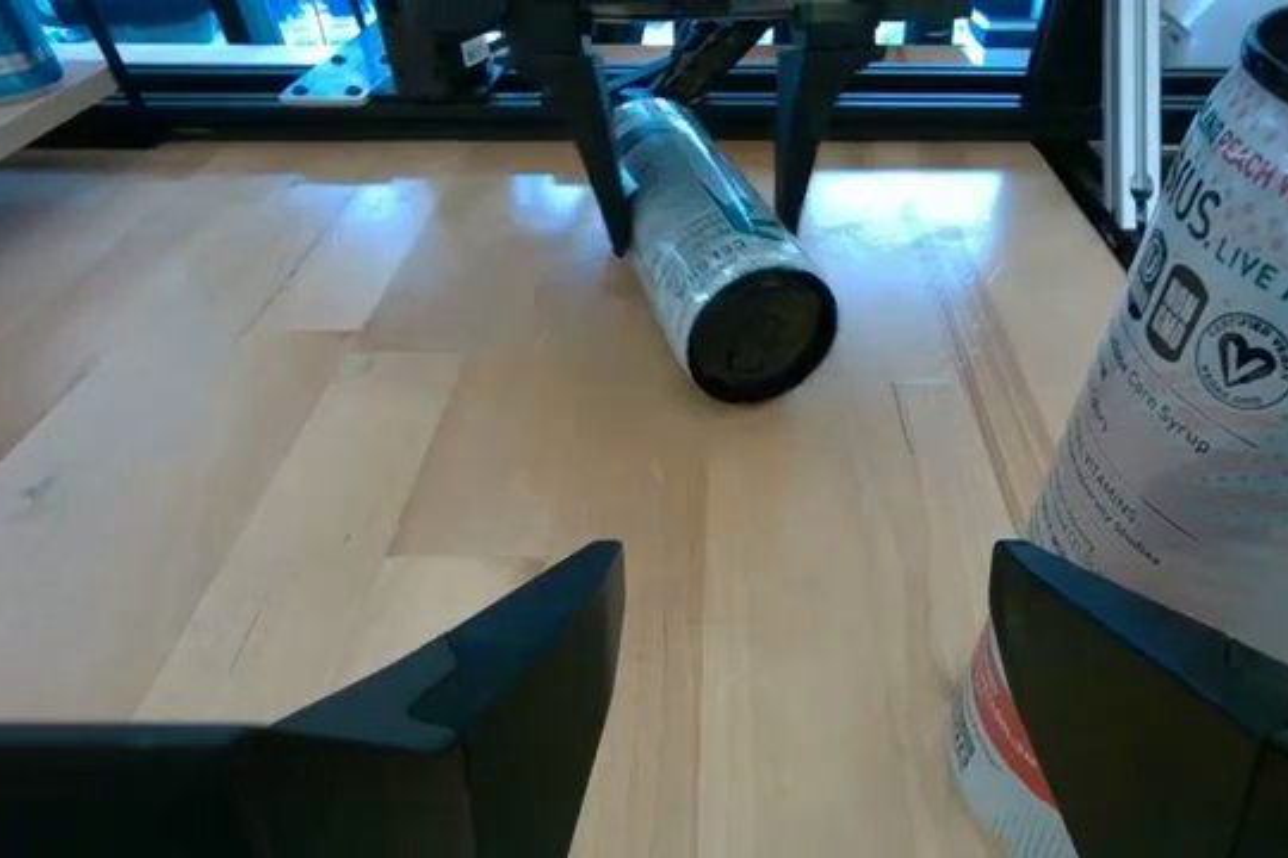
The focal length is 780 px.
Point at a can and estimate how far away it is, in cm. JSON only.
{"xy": [738, 294], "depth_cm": 24.4}
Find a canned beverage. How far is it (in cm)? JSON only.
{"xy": [13, 67], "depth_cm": 35.7}
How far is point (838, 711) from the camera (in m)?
0.19
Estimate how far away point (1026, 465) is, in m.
0.25
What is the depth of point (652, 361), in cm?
29.4
